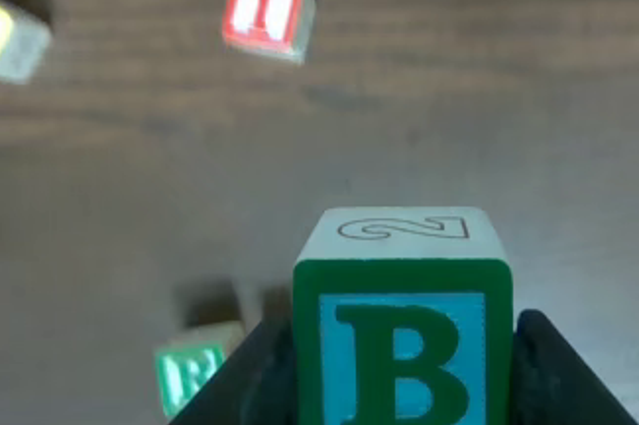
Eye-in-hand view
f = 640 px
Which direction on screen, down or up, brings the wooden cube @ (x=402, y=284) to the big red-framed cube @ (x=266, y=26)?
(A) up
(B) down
(A) up
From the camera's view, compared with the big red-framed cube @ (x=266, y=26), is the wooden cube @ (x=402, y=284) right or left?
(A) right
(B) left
(A) right
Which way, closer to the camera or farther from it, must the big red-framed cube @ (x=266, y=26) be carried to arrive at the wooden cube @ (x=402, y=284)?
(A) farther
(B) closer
(B) closer
